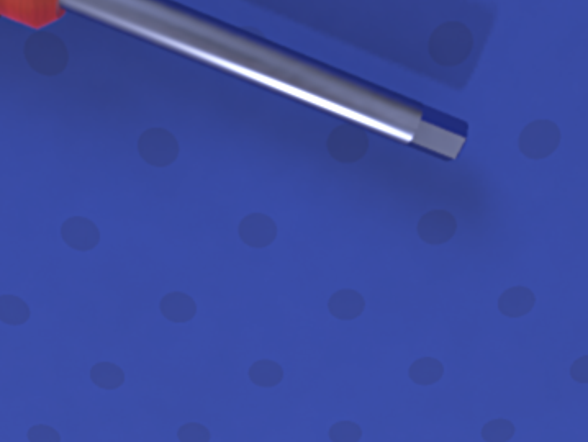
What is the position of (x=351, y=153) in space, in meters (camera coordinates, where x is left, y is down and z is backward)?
(-0.012, -0.014, -0.155)

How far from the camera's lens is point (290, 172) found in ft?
0.514

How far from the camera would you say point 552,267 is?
0.166 metres

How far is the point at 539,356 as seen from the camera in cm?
17.6

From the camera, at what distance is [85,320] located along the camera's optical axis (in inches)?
6.83

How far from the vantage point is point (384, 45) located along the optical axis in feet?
0.476

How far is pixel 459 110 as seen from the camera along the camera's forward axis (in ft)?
0.493

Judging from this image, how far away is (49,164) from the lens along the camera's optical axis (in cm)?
15.7

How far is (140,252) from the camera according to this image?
166 mm

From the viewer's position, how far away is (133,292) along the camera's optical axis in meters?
0.170

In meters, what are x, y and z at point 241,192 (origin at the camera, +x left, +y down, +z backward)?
(0.011, -0.006, -0.159)

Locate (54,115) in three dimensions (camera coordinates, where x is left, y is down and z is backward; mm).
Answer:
(49, -21, -152)
